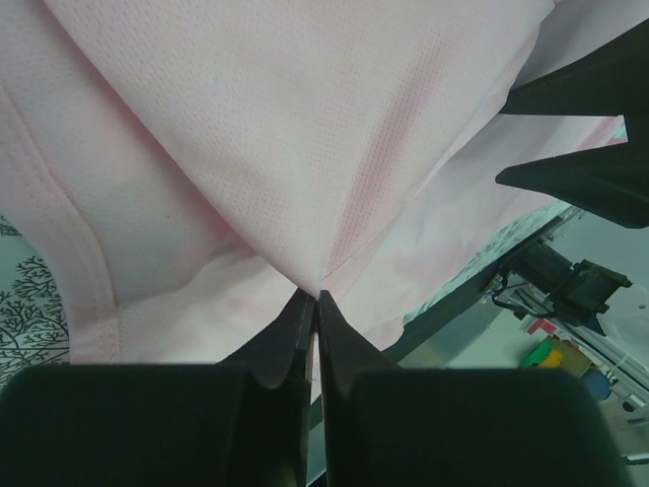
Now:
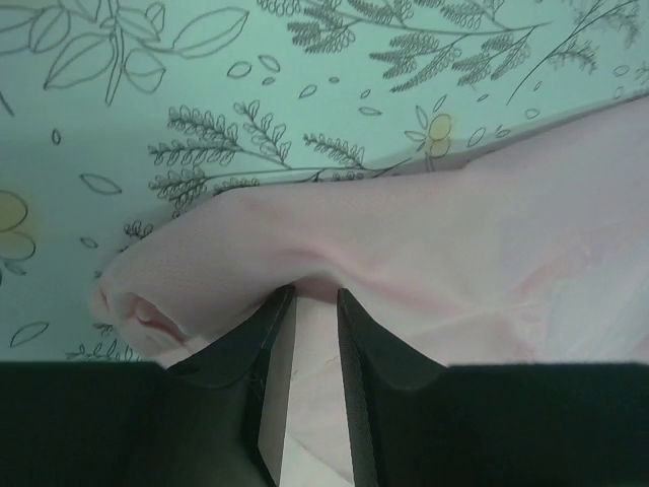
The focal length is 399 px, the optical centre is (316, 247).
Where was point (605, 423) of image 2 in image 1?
on the gripper
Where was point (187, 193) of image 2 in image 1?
moved
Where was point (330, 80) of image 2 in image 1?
out of view
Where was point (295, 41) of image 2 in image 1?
out of view
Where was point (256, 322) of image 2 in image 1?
on the gripper
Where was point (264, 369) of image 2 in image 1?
on the gripper
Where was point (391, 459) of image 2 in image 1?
on the gripper
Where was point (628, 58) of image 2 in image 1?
out of view
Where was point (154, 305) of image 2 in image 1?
moved
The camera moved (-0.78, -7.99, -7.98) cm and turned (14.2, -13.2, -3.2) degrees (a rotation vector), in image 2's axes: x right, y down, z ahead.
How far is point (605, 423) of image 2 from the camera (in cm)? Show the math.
Match in image 1: it moves with the camera, so can't triangulate
Estimated depth ≈ 3.1 cm
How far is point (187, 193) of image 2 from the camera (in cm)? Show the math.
Match in image 1: it moved, so can't triangulate
Estimated depth ≈ 11.5 cm
